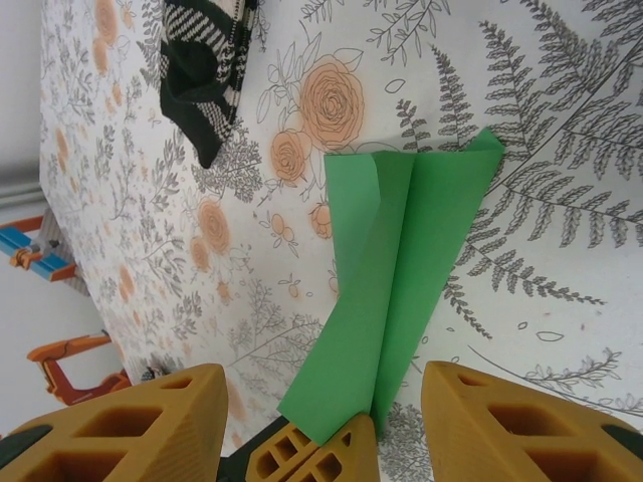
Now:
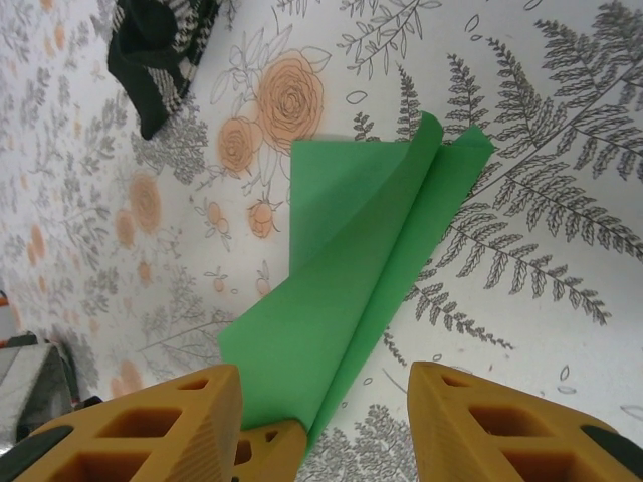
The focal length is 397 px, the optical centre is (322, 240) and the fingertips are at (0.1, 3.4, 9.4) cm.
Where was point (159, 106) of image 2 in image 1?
[212, 136]
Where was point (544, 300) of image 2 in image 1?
[629, 248]
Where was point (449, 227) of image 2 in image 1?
[510, 194]
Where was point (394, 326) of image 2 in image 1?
[472, 301]
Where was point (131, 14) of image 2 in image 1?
[175, 58]
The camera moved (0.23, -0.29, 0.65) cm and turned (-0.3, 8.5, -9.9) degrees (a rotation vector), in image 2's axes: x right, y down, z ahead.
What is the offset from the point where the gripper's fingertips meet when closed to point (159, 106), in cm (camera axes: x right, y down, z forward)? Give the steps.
In image 1: (212, 136)
Lens distortion: small
With the camera's turn undone = (212, 136) rotated by (0.3, -8.5, 9.9) degrees = (167, 105)
Disparity in x = 167 - 159 = 8 px, too small to triangulate
Estimated depth ≈ 22.6 cm
Right of the camera = (x - centre x) × depth / focal length = (159 - 322) × 22.6 / 397 = -9.3 cm
Down from the camera = (y - centre y) × depth / focal length = (106 - 240) × 22.6 / 397 = -7.6 cm
From the fingertips = (right, down, depth) - fingertips = (-9.3, -7.6, 22.6) - (0.1, 3.4, 9.4) = (-9.4, -11.0, 13.2) cm
Between the fingers? no
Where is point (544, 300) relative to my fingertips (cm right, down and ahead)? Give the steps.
In image 1: (629, 248)
Lens distortion: small
With the camera's turn undone = (629, 248) rotated by (0.3, -8.5, 9.9) degrees = (539, 288)
Disparity in y = 288 - 300 = -12 px
Pixels from centre = 288 - 240 = 48 px
Depth = (focal length × move down - pixels from centre × move ahead) / disparity = (397 × (-0.29) - 48 × 0.65) / (-12) = (-115.13 - 31.2) / (-12) = -146.33 / (-12) = 12.2 cm
Right of the camera = (x - centre x) × depth / focal length = (544 - 322) × 12.2 / 397 = 6.8 cm
Down from the camera = (y - centre y) × depth / focal length = (300 - 240) × 12.2 / 397 = 1.8 cm
From the fingertips = (right, down, depth) - fingertips = (6.8, 1.8, 12.2) - (0.1, 3.4, 9.4) = (6.7, -1.6, 2.8) cm
Between the fingers? no
